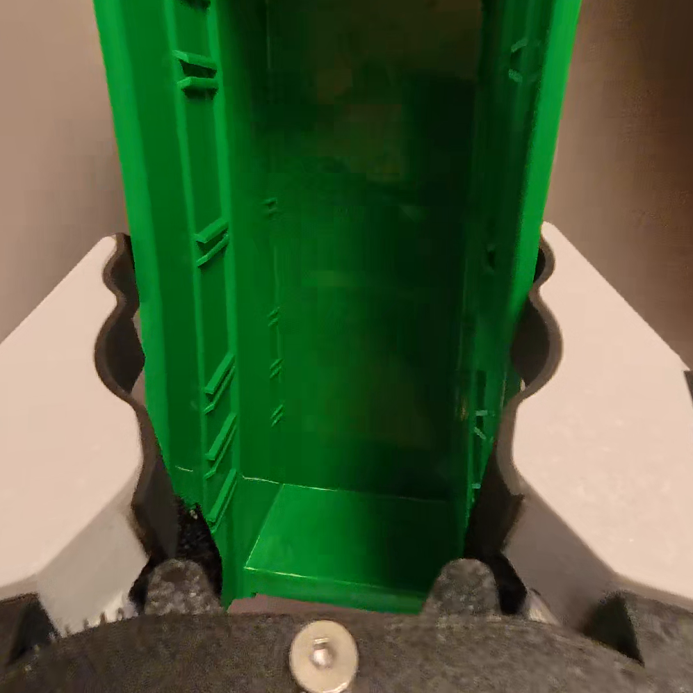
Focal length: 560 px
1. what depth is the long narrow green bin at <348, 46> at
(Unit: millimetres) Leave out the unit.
174
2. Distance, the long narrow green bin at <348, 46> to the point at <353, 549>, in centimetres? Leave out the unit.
17.9
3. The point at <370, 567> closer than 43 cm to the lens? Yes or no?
yes
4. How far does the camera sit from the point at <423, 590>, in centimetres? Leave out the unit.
20.8
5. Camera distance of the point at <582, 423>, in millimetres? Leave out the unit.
82
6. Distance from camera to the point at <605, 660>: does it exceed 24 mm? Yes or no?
yes
